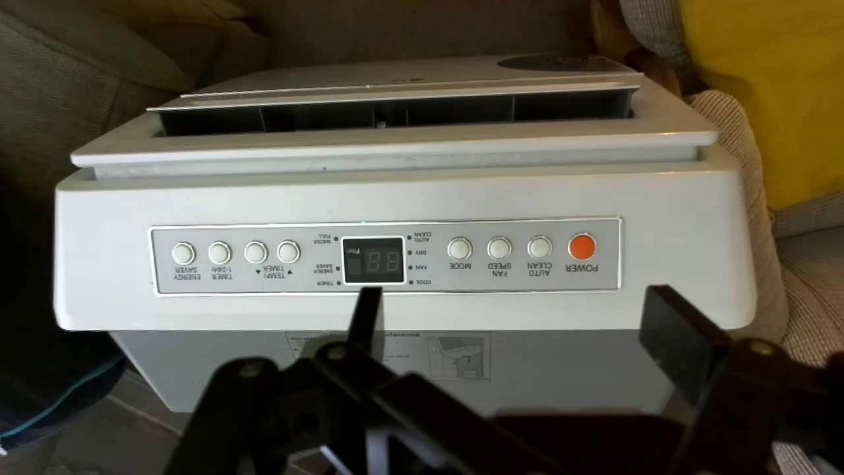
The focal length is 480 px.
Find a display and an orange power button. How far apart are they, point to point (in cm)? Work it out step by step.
Display: at (373, 254), depth ≈ 32.2 cm
Orange power button: at (581, 245), depth ≈ 31.0 cm
Gap in the image plane ≈ 13.5 cm
Depth gap = 32.2 − 31.0 = 1.2 cm
Total distance = √(gap in the image plane² + depth gap²) = √(13.5² + 1.2²) = 13.6 cm
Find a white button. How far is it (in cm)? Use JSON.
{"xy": [182, 253], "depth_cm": 33.4}
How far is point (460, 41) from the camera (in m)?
1.05
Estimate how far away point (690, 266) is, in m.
0.31
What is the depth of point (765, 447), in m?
0.08
